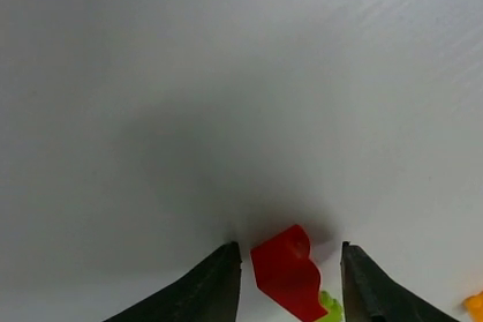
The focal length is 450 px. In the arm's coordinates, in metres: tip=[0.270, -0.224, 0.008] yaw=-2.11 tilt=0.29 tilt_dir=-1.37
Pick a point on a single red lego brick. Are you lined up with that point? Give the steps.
Single red lego brick: at (287, 272)
Spot straight below the gripper: (288, 251)
Error right in the image ≈ -0.002 m
Error up in the image ≈ 0.000 m
Image right, in the arm's axes = (cos(yaw), sin(yaw)) = (cos(-2.11), sin(-2.11)) = (-0.513, -0.858)
Image up, in the arm's axes = (-sin(yaw), cos(yaw)) = (0.858, -0.513)
Move = error right · image right + error up · image up = -0.002 · (-0.513, -0.858) + 0.000 · (0.858, -0.513) = (0.001, 0.002) m
New position = tip + move = (0.270, -0.224) + (0.001, 0.002) = (0.271, -0.222) m
Distance to move = √(0.001² + 0.002²) = 0.002 m
Lined up (within 0.02 m)? 0.002 < 0.02, so yes
